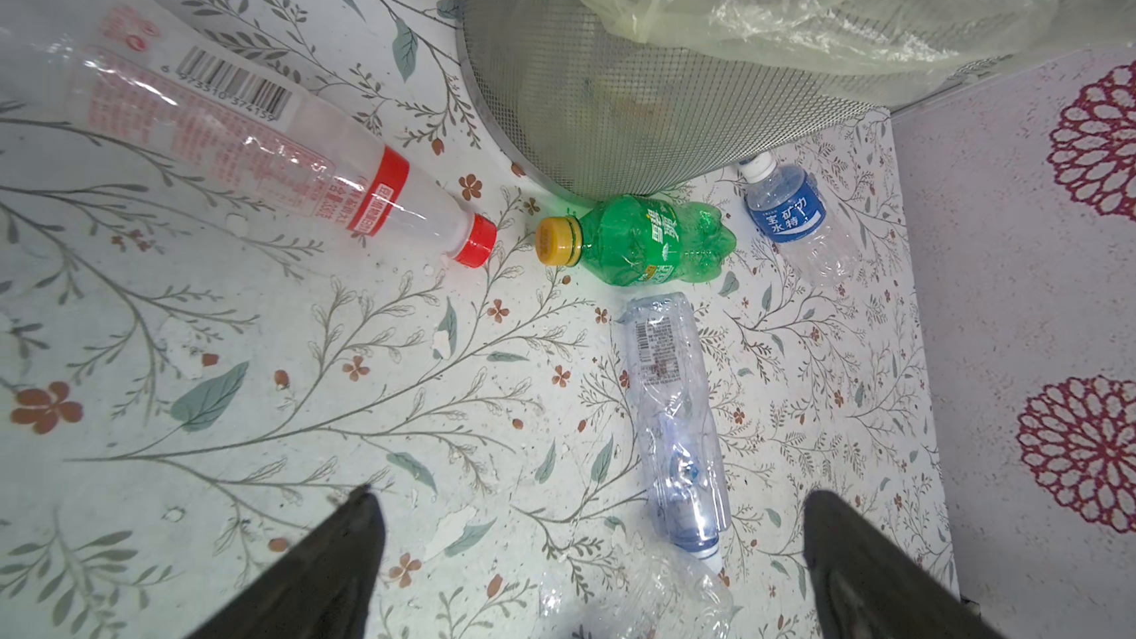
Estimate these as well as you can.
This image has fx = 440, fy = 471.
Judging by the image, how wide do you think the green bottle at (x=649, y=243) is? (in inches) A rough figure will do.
Best guess: 2 in.
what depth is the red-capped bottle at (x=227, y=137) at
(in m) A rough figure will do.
About 0.18 m from the camera.
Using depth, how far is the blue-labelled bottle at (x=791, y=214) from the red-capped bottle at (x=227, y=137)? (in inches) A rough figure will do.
That's roughly 17 in.
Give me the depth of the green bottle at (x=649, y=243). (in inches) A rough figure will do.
It's 12 in away.
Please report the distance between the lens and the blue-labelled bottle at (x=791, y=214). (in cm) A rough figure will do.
The blue-labelled bottle at (x=791, y=214) sits about 43 cm away.
